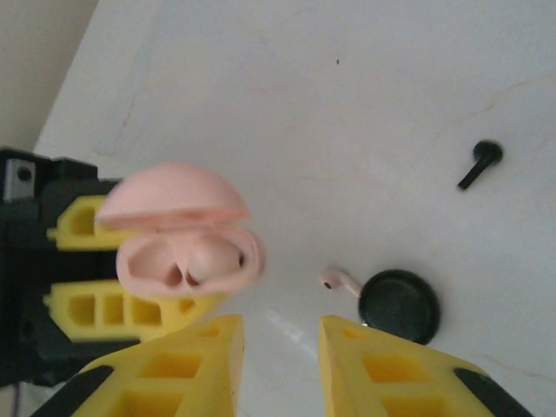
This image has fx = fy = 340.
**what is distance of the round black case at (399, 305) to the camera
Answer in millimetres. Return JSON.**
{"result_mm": 202}

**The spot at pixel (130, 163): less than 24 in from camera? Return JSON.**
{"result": true}

